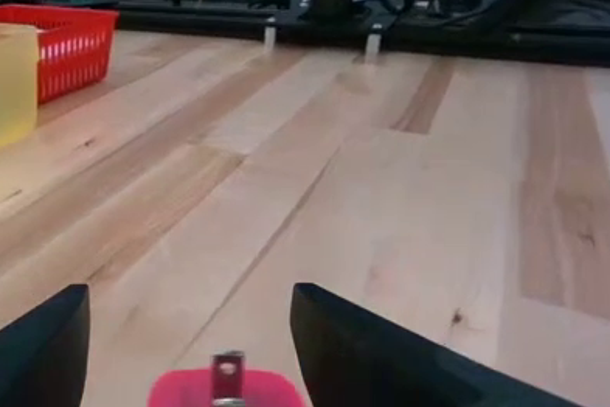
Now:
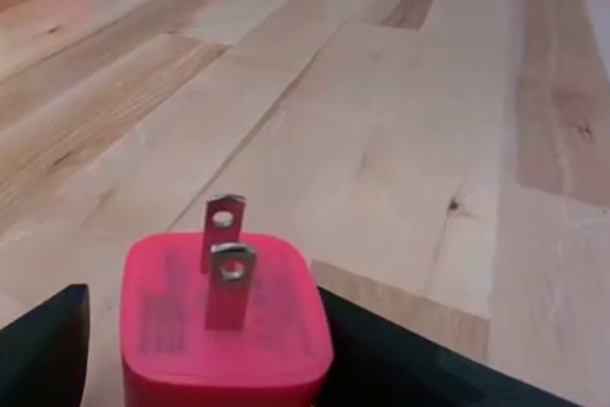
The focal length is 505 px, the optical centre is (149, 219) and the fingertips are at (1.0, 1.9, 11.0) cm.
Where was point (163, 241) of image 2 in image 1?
[180, 378]
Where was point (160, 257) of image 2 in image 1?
[177, 393]
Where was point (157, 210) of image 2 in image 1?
[180, 326]
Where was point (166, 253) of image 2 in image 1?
[182, 390]
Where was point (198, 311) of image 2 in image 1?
out of view
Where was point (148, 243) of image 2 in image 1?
[167, 379]
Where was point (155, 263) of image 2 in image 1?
[173, 399]
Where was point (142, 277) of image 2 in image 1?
out of view
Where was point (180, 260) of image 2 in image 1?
[193, 395]
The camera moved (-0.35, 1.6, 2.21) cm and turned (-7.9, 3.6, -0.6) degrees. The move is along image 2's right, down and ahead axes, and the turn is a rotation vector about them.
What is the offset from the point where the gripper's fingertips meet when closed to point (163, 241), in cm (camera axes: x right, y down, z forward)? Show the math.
Match in image 1: (180, 378)
Lens distortion: small
With the camera's turn undone = (180, 378) rotated by (7.9, -3.6, 0.6) degrees = (146, 304)
Disparity in y = 304 − 241 = 63 px
Pixels from centre = 304 − 219 = 85 px
Depth = (focal length × move down − pixels from centre × move ahead) / disparity = (505 × 1.6 − 85 × 2.21) / 63 = (808 − 187.85) / 63 = 620.15 / 63 = 9.8 cm
Right of the camera = (x − centre x) × depth / focal length = (163 − 149) × 9.8 / 505 = 0.3 cm
Down from the camera = (y − centre y) × depth / focal length = (241 − 219) × 9.8 / 505 = 0.4 cm
From the fingertips = (right, down, depth) − fingertips = (0.3, 0.4, 9.8) − (1.0, 1.9, 11.0) = (-0.7, -1.5, -1.2) cm
If I closed now, would that point be between the fingertips? maybe
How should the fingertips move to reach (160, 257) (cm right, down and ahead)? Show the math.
Match in image 1: (177, 393)
Lens distortion: small
With the camera's turn undone = (177, 393) rotated by (7.9, -3.6, 0.6) degrees = (143, 318)
Disparity in y = 318 − 257 = 61 px
Pixels from centre = 318 − 219 = 99 px
Depth = (focal length × move down − pixels from centre × move ahead) / disparity = (505 × 1.6 − 99 × 2.21) / 61 = (808 − 218.79) / 61 = 589.21 / 61 = 9.7 cm
Right of the camera = (x − centre x) × depth / focal length = (160 − 149) × 9.7 / 505 = 0.2 cm
Down from the camera = (y − centre y) × depth / focal length = (257 − 219) × 9.7 / 505 = 0.7 cm
From the fingertips = (right, down, depth) − fingertips = (0.2, 0.7, 9.7) − (1.0, 1.9, 11.0) = (-0.8, -1.2, -1.3) cm
If I closed now, would that point be between the fingertips? maybe
